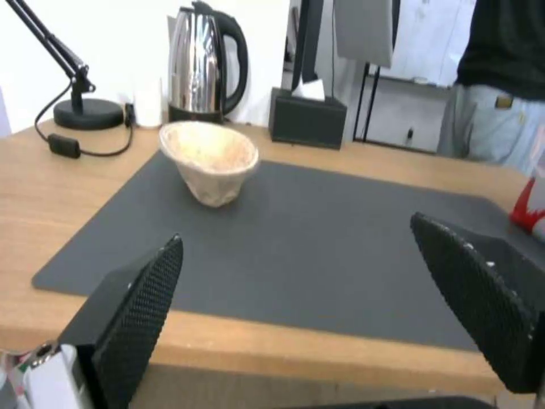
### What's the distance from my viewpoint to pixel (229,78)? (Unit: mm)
778

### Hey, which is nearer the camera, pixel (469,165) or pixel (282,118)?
pixel (282,118)

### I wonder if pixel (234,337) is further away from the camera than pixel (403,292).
no

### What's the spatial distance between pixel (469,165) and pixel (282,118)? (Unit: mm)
615

